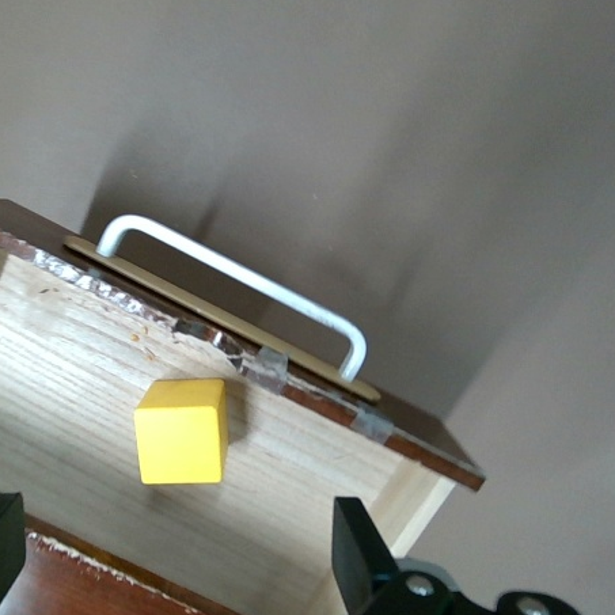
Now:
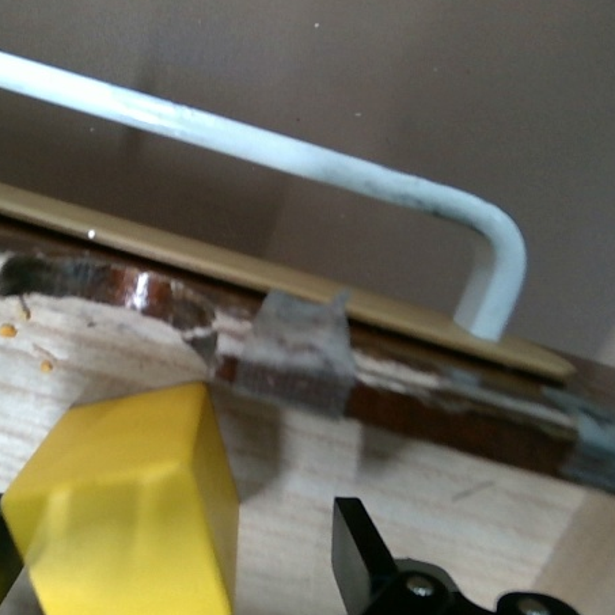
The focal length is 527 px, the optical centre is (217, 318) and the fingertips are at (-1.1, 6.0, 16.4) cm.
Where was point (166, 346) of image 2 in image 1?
[213, 359]
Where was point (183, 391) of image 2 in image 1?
[213, 381]
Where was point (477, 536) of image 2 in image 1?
[343, 481]
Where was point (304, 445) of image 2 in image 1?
[266, 420]
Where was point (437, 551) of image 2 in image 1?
[322, 485]
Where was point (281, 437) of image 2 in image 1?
[255, 413]
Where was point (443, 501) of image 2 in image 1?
[328, 459]
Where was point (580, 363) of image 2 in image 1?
[383, 394]
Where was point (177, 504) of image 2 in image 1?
[208, 424]
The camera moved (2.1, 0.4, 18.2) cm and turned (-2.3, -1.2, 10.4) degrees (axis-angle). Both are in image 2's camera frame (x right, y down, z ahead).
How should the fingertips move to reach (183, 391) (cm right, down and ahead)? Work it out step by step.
Same point in image 1: (213, 381)
Lens distortion: too large to triangulate
Estimated depth ≈ 16.4 cm
Right of the camera = (x - centre x) × depth / focal length = (183 - 217) × 16.4 / 527 = -1.1 cm
Down from the camera = (y - centre y) × depth / focal length = (391 - 318) × 16.4 / 527 = 2.3 cm
Offset = (right, down, depth) - fingertips = (-1.1, 2.3, 16.4) - (-1.1, 6.0, 16.4) = (0.0, -3.7, 0.0) cm
Is that point where the fingertips would close? no
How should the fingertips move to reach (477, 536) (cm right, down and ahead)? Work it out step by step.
Same point in image 1: (343, 481)
Lens distortion: small
Without the rotation = (343, 481) rotated by (2.3, 1.2, -10.4) degrees = (379, 433)
Parallax in y = 433 - 536 = -103 px
Pixels from centre = 433 - 318 = 115 px
Depth = (focal length × move down - pixels from centre × move ahead) / parallax = (527 × 0.4 - 115 × 18.2) / (-103) = (210.8 - 2093) / (-103) = -1882.2 / (-103) = 18.3 cm
Right of the camera = (x - centre x) × depth / focal length = (477 - 217) × 18.3 / 527 = 9.0 cm
Down from the camera = (y - centre y) × depth / focal length = (536 - 318) × 18.3 / 527 = 7.6 cm
Offset = (right, down, depth) - fingertips = (9.0, 7.6, 18.3) - (-1.1, 6.0, 16.4) = (10.1, 1.6, 1.9) cm
Is that point where the fingertips would close? no
